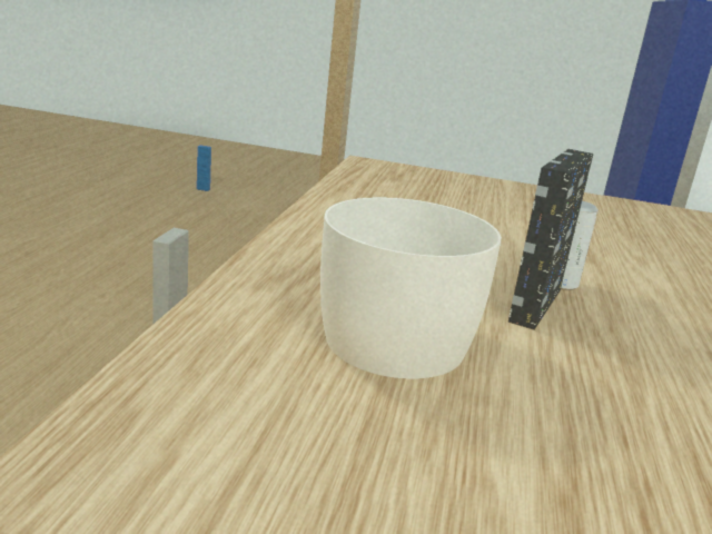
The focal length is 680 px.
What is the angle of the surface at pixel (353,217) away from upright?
1 degree.
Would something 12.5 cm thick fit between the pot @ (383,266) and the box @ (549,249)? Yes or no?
No.
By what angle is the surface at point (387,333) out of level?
83 degrees.
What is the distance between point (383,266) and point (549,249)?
28.1 cm.
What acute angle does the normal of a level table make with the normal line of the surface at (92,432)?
0 degrees.
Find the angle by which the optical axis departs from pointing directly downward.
68 degrees.
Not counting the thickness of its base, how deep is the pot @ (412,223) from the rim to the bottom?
15.1 cm.
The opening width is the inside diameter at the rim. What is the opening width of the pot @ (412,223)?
19.8 cm.
